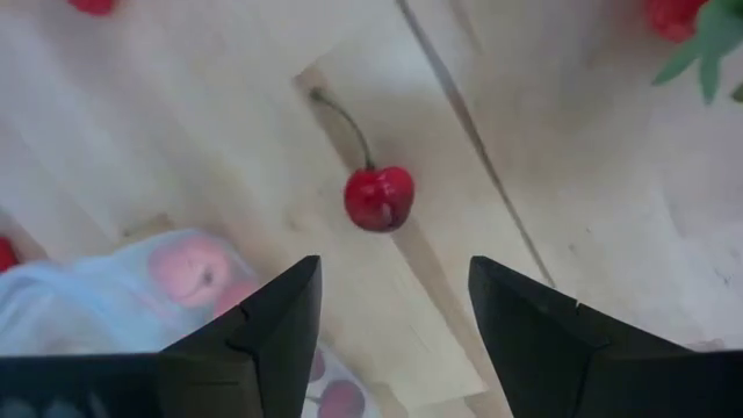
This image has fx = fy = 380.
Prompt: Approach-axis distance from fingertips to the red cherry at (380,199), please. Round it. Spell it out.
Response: Two centimetres.

